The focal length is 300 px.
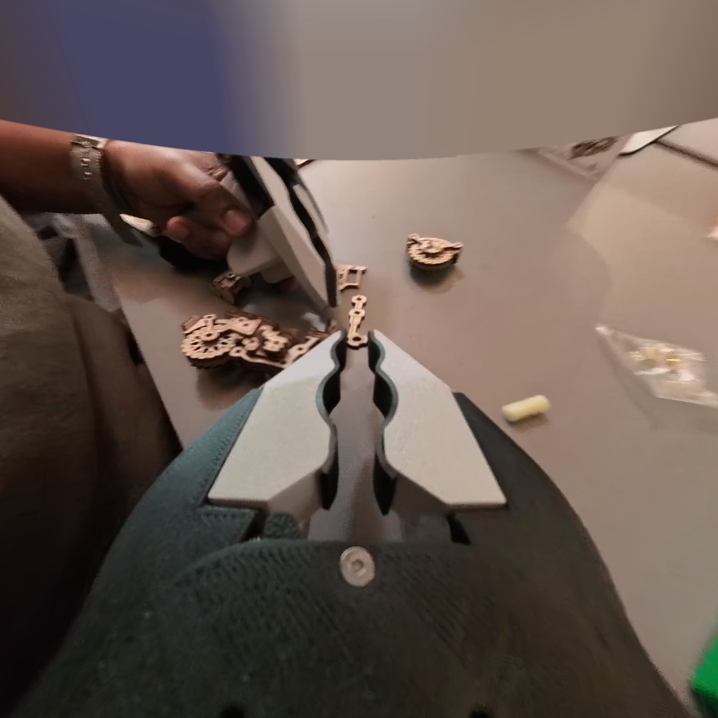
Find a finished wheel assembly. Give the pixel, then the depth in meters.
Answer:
[433,250], 0.237 meters

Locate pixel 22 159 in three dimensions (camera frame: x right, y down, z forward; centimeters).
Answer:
(-23.7, -14.0, 21.2)

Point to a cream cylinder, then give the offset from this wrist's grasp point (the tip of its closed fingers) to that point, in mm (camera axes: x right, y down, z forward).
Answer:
(524, 408), offset (100, 44, 28)

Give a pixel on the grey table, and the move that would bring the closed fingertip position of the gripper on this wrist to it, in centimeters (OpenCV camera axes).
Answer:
[505,303], offset (11.4, -2.9, 8.2)

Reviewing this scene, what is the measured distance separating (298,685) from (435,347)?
193 millimetres

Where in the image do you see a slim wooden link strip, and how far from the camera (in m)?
[357, 316], 0.199 m

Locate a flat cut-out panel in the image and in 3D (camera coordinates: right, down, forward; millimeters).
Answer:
(351, 276), at (-6, -68, 251)

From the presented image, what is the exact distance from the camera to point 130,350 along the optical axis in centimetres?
21.8

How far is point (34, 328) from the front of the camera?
13.0 cm

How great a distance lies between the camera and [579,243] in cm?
27.1

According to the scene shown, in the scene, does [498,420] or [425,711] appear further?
[498,420]

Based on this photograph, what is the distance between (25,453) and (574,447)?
25.8 centimetres

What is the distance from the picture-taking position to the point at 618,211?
294 mm

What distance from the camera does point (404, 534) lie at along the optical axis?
15.5 cm

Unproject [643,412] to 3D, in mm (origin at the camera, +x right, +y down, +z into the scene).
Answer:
(178, 34, 189)

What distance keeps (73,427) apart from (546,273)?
322mm

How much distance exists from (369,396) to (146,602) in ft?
0.500

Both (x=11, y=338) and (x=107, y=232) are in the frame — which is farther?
(x=107, y=232)

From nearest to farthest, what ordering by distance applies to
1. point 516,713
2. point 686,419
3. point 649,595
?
point 516,713, point 649,595, point 686,419

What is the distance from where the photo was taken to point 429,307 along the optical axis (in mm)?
234

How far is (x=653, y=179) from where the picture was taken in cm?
32.2

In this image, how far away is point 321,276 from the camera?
0.191m

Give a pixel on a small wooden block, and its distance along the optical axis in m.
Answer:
(229, 285), 0.225 m
